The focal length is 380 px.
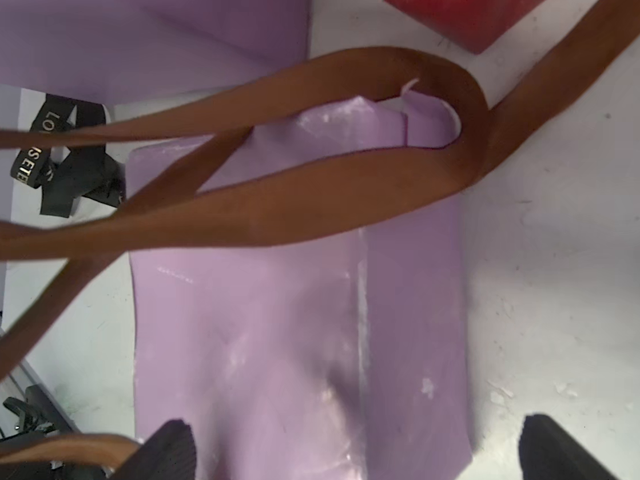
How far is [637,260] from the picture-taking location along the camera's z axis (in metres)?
0.127

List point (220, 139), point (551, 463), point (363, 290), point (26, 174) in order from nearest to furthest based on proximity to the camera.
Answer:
1. point (551, 463)
2. point (363, 290)
3. point (220, 139)
4. point (26, 174)

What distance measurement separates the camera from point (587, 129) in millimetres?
135

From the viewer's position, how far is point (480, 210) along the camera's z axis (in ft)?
0.530

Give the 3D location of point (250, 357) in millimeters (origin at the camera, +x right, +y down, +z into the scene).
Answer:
(-23, 37, 135)

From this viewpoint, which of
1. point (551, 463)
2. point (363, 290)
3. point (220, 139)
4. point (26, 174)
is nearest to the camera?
point (551, 463)

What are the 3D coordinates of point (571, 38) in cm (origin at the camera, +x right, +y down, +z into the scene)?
(9.7, -7.3, 13.7)

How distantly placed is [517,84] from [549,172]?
0.120ft

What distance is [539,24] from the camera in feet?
0.474

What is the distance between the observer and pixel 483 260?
0.161 meters

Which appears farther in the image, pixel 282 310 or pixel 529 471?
pixel 282 310

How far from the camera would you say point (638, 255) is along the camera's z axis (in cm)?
12.7

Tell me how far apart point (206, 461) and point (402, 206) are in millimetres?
117

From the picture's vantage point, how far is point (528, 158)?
0.488ft

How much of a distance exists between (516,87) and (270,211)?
0.122 metres

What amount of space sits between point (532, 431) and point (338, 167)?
0.074 meters

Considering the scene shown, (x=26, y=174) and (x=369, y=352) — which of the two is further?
(x=26, y=174)

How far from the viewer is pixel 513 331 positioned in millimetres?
154

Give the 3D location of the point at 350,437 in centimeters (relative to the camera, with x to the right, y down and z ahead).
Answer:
(0.9, 5.2, 11.1)

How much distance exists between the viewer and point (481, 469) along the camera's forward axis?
0.164 metres

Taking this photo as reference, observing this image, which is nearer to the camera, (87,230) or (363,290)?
(87,230)

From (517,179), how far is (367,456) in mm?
113

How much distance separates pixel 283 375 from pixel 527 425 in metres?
0.070
